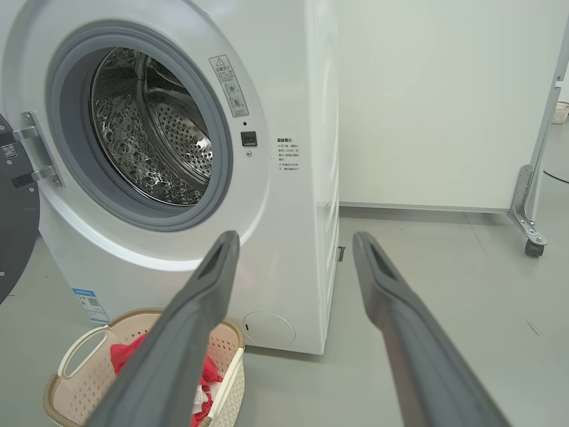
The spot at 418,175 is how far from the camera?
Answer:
925 mm
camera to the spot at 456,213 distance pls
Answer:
1080 mm
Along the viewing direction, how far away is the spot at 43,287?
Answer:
857 mm
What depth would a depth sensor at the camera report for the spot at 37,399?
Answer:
527 mm
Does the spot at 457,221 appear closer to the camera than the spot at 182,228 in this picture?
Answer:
no
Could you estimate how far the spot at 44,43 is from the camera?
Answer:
415 mm
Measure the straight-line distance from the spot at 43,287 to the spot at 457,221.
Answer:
1384 mm
